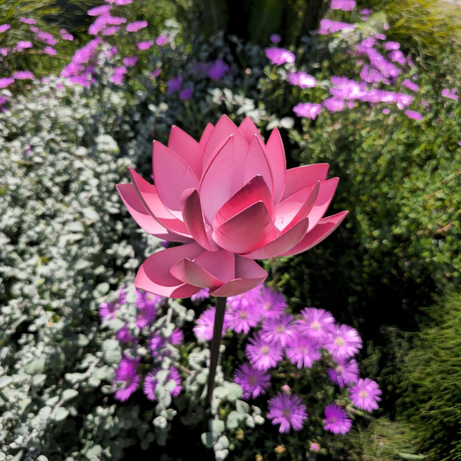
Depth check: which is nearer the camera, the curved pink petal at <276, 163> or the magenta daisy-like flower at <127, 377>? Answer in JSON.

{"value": "curved pink petal"}

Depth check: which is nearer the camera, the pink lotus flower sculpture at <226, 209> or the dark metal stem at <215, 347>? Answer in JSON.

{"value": "pink lotus flower sculpture"}

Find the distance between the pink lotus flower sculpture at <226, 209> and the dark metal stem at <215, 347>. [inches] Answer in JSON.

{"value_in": 7.1}

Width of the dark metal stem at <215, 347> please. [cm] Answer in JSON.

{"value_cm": 1.0}

